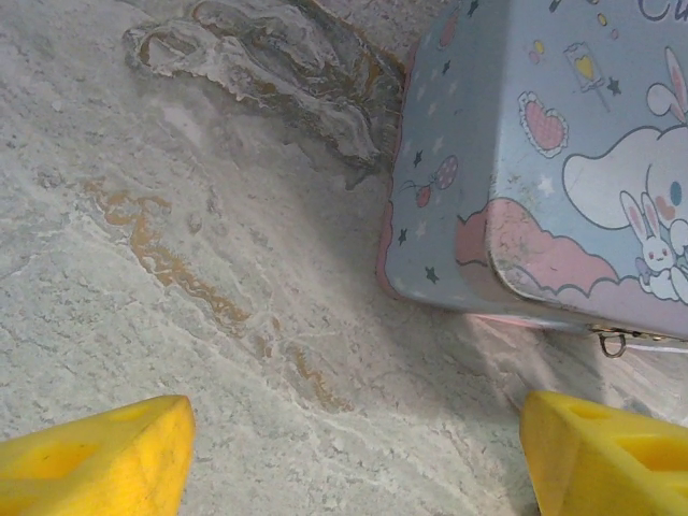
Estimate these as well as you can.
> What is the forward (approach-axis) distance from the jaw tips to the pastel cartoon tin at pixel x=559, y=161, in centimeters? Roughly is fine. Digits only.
5
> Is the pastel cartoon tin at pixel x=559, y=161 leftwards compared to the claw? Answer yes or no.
no
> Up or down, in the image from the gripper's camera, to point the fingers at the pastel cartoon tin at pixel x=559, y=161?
up
